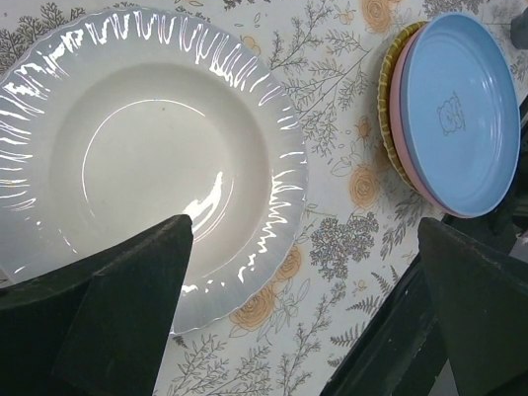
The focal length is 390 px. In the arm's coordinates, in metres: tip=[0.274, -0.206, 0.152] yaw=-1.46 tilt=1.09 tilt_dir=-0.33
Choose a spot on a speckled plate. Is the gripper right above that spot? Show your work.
Speckled plate: at (405, 36)
Where the gripper would land: (177, 213)
Offset right in the picture ≈ 0.198 m
Offset up in the picture ≈ 0.163 m
Picture right, in the arm's axes = (cos(yaw), sin(yaw)) = (cos(-1.46), sin(-1.46)) = (0.111, -0.994)
Picture up, in the arm's axes = (-sin(yaw), cos(yaw)) = (0.994, 0.111)
Move = offset right × picture right + offset up × picture up = 0.198 × (0.111, -0.994) + 0.163 × (0.994, 0.111) = (0.184, -0.179) m
New position = tip + move = (0.274, -0.206) + (0.184, -0.179) = (0.458, -0.385) m
Distance to move = √(0.184² + (-0.179)²) = 0.257 m
Lined up (within 0.02 m)? 0.257 ≥ 0.02, so no
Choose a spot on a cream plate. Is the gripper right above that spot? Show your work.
Cream plate: at (141, 116)
Where the gripper would land: (177, 213)
Offset right in the picture ≈ -0.027 m
Offset up in the picture ≈ 0.059 m
Picture right, in the arm's axes = (cos(yaw), sin(yaw)) = (cos(-1.46), sin(-1.46)) = (0.111, -0.994)
Picture up, in the arm's axes = (-sin(yaw), cos(yaw)) = (0.994, 0.111)
Move = offset right × picture right + offset up × picture up = -0.027 × (0.111, -0.994) + 0.059 × (0.994, 0.111) = (0.056, 0.033) m
New position = tip + move = (0.274, -0.206) + (0.056, 0.033) = (0.330, -0.173) m
Distance to move = √(0.056² + 0.033²) = 0.065 m
Lined up (within 0.02 m)? 0.065 ≥ 0.02, so no
